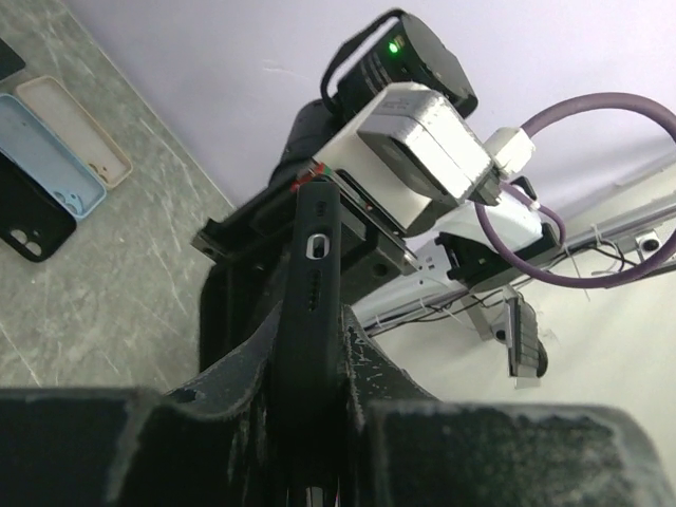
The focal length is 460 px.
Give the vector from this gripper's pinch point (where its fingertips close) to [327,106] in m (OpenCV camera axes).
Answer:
(0.000, -0.111, 0.139)

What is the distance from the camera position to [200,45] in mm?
739

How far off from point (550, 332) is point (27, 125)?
1200mm

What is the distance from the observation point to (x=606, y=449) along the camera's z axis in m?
0.033

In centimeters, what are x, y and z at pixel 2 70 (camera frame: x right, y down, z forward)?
(-38.7, -21.1, 52.0)

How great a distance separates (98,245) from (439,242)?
0.416 meters

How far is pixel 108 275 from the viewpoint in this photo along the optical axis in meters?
0.540

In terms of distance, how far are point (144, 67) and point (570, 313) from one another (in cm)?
110.7

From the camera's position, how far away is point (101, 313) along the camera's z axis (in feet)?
1.676

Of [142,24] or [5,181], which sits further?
[142,24]

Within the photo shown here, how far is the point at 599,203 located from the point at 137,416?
3.332 ft

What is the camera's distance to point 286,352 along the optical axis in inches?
3.37

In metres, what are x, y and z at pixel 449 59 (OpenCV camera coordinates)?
(0.062, -0.108, 0.255)

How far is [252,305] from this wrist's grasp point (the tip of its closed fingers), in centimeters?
7.6

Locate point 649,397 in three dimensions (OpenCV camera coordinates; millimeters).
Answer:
(896, 415, 1300)

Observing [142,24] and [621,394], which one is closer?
[142,24]

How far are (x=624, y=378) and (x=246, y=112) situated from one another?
123.6 cm

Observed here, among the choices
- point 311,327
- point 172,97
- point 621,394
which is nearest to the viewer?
point 311,327

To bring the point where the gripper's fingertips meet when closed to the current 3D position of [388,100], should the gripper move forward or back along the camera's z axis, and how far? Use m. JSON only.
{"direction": "forward", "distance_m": 0.044}

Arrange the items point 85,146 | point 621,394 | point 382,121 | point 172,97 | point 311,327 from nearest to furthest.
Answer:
point 311,327, point 382,121, point 85,146, point 172,97, point 621,394

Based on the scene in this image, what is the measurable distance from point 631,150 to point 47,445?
0.994m

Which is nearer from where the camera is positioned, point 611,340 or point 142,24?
point 142,24

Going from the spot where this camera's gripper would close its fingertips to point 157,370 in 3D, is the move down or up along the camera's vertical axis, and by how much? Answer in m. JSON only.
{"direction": "down", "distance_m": 0.122}

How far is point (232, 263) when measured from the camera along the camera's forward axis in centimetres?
23.3

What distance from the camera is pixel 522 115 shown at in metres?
0.797

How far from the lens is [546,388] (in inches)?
52.28

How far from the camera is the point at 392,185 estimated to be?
0.685 feet
